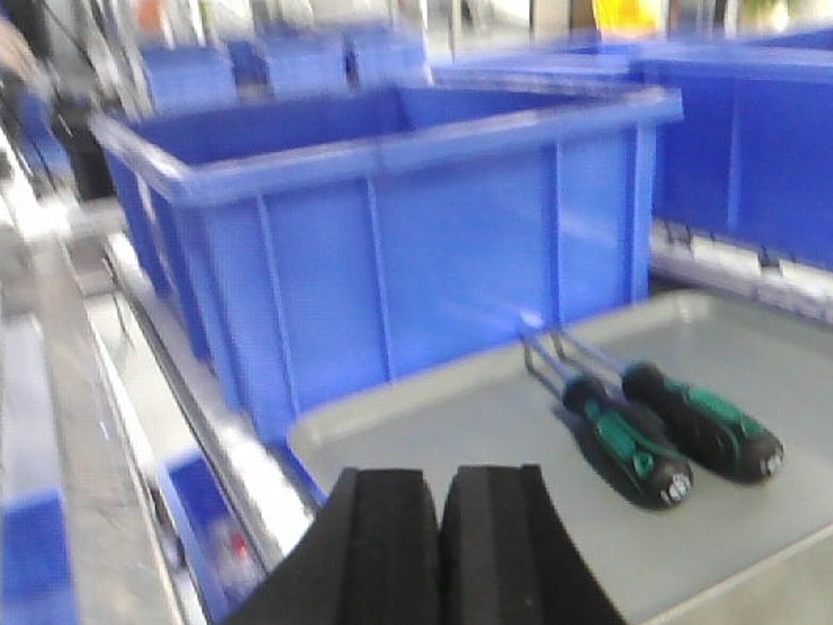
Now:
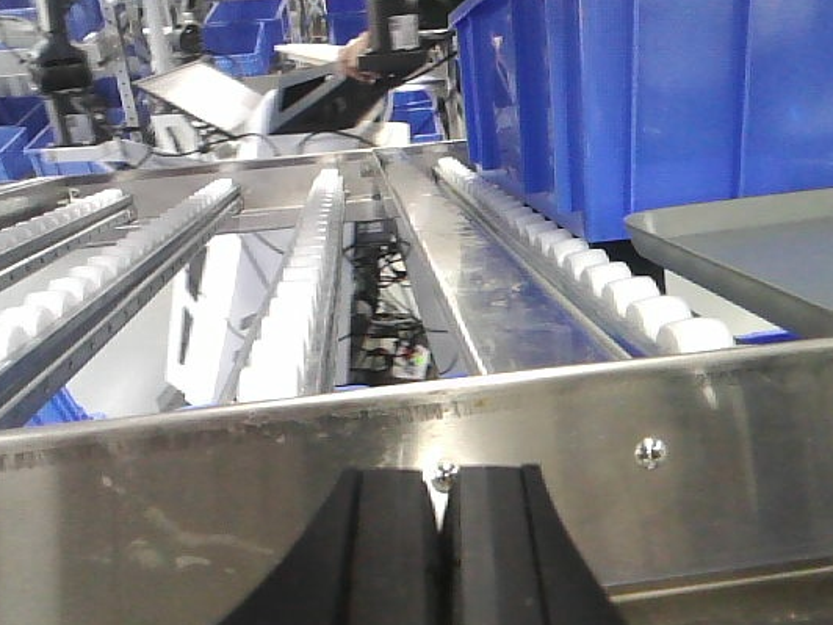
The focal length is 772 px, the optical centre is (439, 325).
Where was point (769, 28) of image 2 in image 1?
[394, 234]
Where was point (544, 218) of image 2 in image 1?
[219, 384]
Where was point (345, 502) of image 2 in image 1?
on the gripper
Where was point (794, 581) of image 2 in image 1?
out of view
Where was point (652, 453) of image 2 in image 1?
out of view
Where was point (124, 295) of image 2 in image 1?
out of view
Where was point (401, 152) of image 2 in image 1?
[63, 236]
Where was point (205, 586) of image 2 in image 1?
out of view
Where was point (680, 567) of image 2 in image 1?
out of view
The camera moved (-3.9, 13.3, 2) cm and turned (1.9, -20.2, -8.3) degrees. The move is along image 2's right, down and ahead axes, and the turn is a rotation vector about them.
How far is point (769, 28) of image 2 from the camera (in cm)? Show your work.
In image 1: (394, 234)
Lens distortion: small
Without the rotation = (394, 234) rotated by (-1.9, 20.2, 8.3) degrees = (684, 271)
Shift in y = 271 - 28 = 243 px
Pixels from centre = 271 - 325 = -54 px
Depth = (focal length × move down - pixels from centre × move ahead) / shift = (772 × 13.3 - (-54) × 2) / 243 = (10267.6 - (-108)) / 243 = 10375.6 / 243 = 42.7 cm
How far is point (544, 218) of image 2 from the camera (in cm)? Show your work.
In image 1: (219, 384)
Lens distortion: small
Without the rotation = (219, 384) rotated by (-1.9, 20.2, 8.3) degrees = (488, 395)
Shift in y = 395 - 218 = 177 px
Pixels from centre = 395 - 325 = 70 px
Depth = (focal length × move down - pixels from centre × move ahead) / shift = (772 × 13.3 - 70 × 2) / 177 = (10267.6 - 140) / 177 = 10127.6 / 177 = 57.2 cm
